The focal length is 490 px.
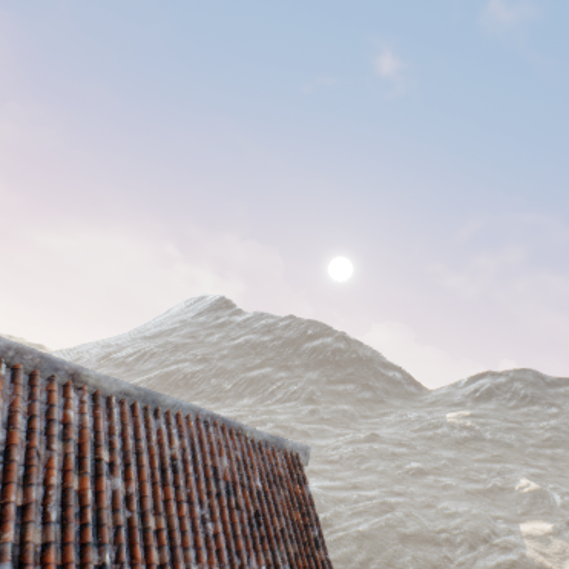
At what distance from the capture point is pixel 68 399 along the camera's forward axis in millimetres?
6112

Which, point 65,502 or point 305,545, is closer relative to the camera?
point 65,502

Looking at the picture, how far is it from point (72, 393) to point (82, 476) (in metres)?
1.07

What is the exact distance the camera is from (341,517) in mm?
42253

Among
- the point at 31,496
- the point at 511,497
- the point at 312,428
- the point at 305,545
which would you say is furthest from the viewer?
the point at 312,428

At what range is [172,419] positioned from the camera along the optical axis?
741 centimetres

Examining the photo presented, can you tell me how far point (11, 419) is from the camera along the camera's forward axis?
17.6 ft

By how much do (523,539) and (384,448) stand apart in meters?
25.8

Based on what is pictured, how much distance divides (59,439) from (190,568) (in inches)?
86.4

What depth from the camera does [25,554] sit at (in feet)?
15.1

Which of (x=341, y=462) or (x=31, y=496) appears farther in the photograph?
(x=341, y=462)

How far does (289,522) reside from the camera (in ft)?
26.5

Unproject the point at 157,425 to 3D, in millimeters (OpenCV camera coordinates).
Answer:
(-1744, 2051, 7054)

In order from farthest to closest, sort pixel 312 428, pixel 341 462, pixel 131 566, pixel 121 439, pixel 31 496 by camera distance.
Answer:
1. pixel 312 428
2. pixel 341 462
3. pixel 121 439
4. pixel 131 566
5. pixel 31 496

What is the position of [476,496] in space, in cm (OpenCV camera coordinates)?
(2177, 2421, 5171)

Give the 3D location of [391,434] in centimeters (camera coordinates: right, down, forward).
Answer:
(1726, 2425, 7450)

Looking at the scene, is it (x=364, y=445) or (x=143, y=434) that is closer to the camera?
(x=143, y=434)

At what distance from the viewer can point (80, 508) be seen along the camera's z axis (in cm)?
534

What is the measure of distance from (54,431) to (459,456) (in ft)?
231

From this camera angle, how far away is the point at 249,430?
8.76 m

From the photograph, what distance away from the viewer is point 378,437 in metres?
71.1

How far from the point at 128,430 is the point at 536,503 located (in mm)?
57645

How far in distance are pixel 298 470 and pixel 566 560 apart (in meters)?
42.3
